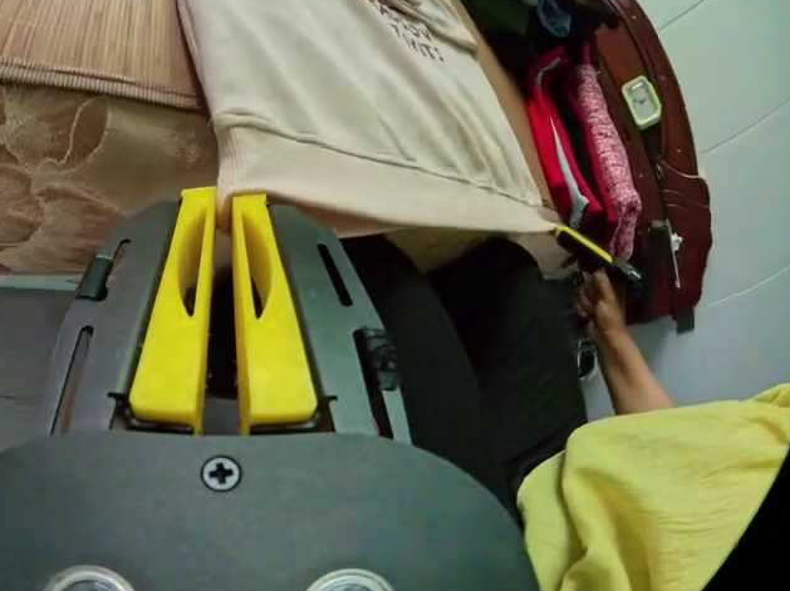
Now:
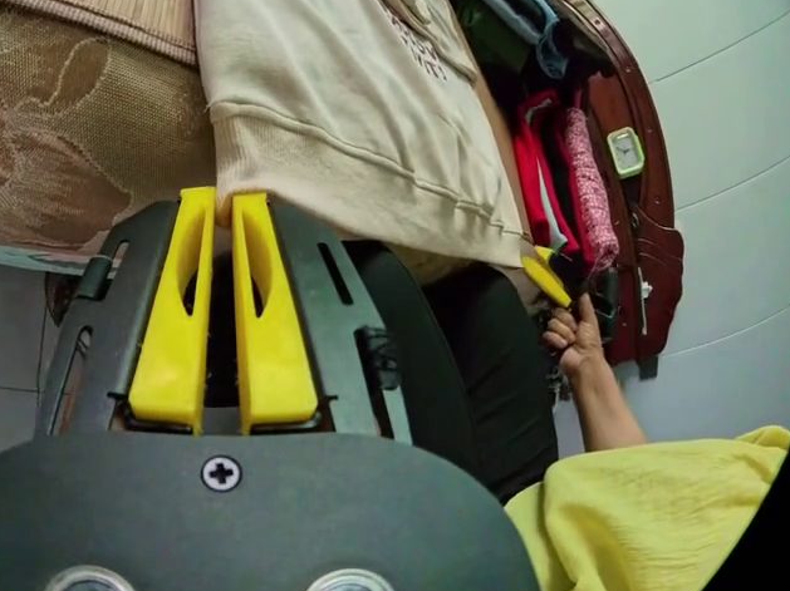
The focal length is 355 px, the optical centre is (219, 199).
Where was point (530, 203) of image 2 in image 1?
[548, 167]
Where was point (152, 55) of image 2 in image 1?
[146, 105]
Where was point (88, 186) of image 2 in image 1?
[107, 222]
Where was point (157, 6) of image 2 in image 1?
[145, 57]
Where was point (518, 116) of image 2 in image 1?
[528, 78]
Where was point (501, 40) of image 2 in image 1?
[501, 5]
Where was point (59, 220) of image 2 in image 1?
[87, 251]
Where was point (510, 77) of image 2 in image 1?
[516, 40]
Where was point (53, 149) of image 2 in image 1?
[74, 197]
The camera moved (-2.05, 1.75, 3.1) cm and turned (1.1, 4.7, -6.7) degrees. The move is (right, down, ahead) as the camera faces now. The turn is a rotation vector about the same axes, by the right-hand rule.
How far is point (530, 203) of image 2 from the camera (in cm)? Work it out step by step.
Same point in image 1: (548, 167)
Lens distortion: too large to triangulate
Depth: about 70.9 cm
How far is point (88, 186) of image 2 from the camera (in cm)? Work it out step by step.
Same point in image 1: (107, 222)
Lens distortion: small
Without the rotation = (107, 222) rotated by (-1.1, -4.7, 6.7) degrees = (72, 214)
Shift in y = 214 - 186 = 28 px
Pixels from centre = 214 - 199 = 15 px
Depth = (focal length * move down - pixels from centre * move ahead) / shift = (355 * 1.75 - 15 * 3.1) / 28 = (621.25 - 46.5) / 28 = 574.75 / 28 = 20.5 cm
